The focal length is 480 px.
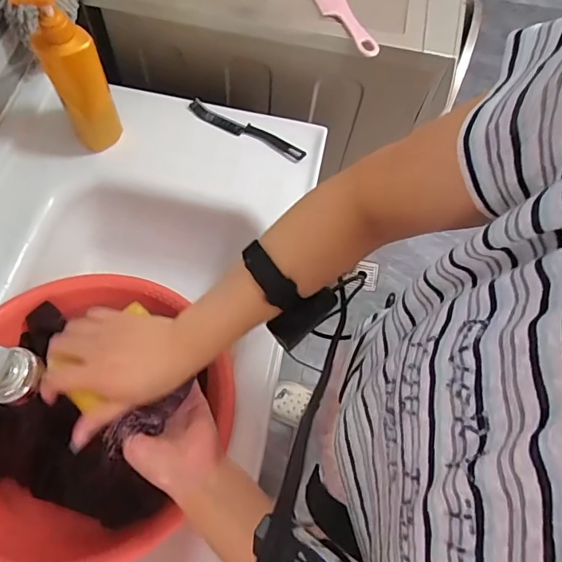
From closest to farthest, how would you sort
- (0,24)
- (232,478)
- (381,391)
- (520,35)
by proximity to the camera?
(520,35) → (381,391) → (232,478) → (0,24)

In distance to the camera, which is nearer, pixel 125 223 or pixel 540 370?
pixel 540 370

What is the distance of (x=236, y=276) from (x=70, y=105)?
39.9 centimetres

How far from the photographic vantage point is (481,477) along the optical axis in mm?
251

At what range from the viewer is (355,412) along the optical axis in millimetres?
402

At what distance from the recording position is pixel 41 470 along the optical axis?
648mm

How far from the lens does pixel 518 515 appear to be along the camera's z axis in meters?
0.236

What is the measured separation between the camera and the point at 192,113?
78.2cm

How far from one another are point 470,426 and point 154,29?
762 millimetres

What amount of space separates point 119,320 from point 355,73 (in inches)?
22.01

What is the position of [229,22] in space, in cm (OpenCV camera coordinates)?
(-8.3, -41.0, 72.8)

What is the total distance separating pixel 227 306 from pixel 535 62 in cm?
29.8

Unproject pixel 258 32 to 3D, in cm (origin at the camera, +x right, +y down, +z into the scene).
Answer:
(-3.7, -39.9, 73.9)

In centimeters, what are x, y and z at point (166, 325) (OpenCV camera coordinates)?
(-11.3, 4.2, 47.1)

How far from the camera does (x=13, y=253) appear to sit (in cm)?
74.6

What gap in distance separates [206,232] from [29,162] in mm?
304

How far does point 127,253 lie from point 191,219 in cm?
12.2

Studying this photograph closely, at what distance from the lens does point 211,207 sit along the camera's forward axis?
0.760 metres

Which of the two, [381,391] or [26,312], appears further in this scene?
[26,312]

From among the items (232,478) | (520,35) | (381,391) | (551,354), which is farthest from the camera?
(232,478)

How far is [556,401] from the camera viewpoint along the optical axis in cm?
22.5

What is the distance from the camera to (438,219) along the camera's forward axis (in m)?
0.374

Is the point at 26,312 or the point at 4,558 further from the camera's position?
the point at 26,312
